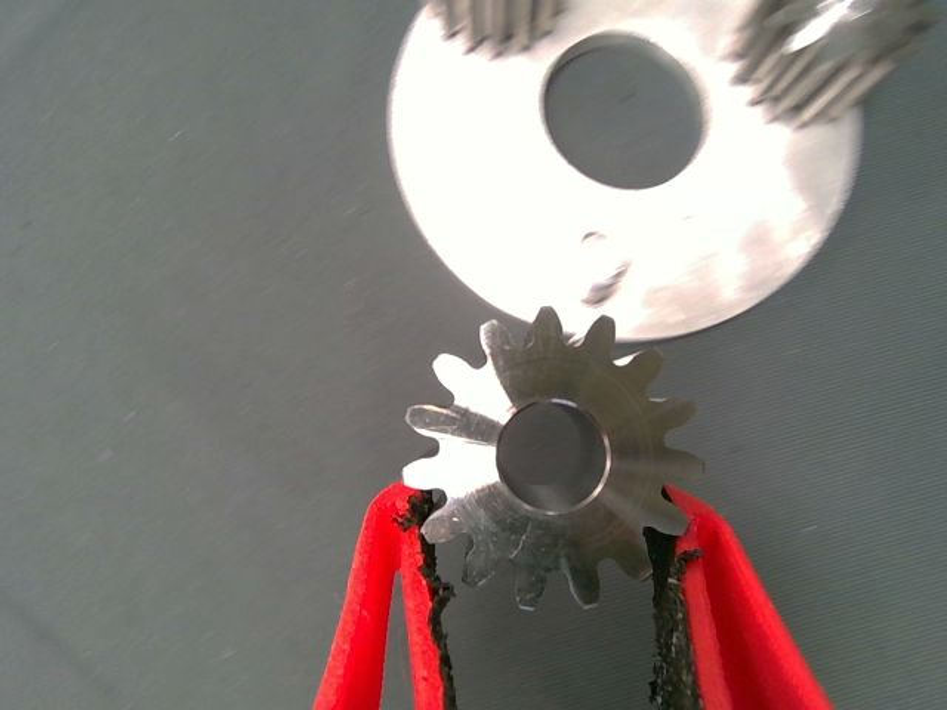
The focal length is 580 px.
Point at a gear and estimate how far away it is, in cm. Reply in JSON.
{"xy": [543, 539], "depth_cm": 7.8}
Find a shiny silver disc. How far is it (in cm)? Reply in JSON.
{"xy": [672, 258], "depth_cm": 16.1}
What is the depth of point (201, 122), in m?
0.172
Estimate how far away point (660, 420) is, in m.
0.082
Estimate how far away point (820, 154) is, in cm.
16.3
